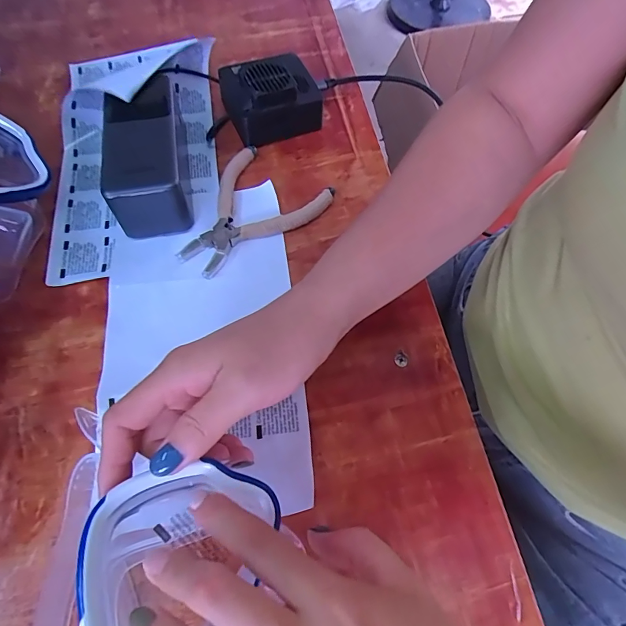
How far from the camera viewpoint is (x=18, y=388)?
0.280 metres

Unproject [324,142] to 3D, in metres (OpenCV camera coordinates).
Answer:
(0.011, -0.158, 0.394)

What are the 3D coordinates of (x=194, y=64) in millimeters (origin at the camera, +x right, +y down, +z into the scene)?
(-115, -240, 412)

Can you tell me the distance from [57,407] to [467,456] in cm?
26.4

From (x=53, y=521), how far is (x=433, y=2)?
6.700ft

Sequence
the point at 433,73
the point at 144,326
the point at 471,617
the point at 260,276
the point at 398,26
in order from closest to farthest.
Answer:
the point at 471,617 → the point at 144,326 → the point at 260,276 → the point at 433,73 → the point at 398,26

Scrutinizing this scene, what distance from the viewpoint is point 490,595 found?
0.760 feet

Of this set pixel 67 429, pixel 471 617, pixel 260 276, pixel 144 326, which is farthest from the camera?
pixel 260 276

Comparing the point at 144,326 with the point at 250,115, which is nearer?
the point at 144,326

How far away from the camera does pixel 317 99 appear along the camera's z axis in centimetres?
37.5

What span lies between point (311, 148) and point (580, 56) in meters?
0.217

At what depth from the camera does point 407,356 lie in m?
0.299

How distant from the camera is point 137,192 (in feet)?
0.983

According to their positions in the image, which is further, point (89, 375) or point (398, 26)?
point (398, 26)

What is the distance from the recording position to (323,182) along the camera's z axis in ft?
1.221

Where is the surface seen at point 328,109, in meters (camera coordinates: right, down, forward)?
(0.015, -0.201, 0.419)

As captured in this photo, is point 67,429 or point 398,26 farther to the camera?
point 398,26

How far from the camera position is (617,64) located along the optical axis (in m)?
0.228

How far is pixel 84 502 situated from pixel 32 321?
0.139m

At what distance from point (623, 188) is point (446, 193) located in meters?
0.088

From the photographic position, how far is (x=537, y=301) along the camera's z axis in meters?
0.289

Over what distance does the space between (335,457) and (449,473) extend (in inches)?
2.80

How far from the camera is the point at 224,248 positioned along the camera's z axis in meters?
0.325
